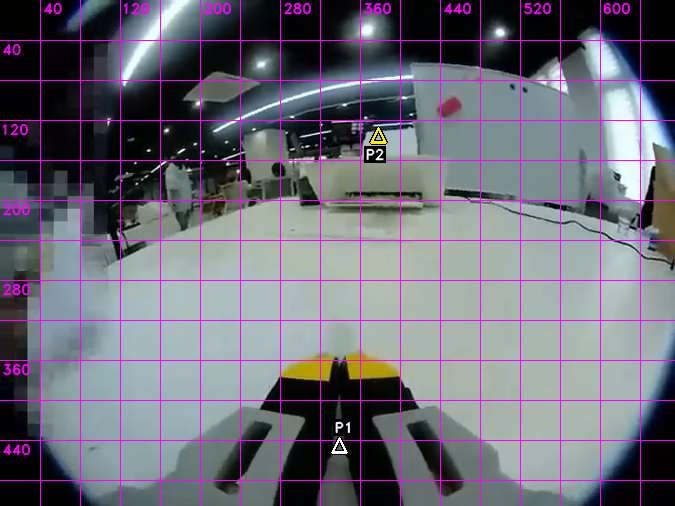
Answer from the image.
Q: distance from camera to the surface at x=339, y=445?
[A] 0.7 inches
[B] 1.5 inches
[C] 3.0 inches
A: C
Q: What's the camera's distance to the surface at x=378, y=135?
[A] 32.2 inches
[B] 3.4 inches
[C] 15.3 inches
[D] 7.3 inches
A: A
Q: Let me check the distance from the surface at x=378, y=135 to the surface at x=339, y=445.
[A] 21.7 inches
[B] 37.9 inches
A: B
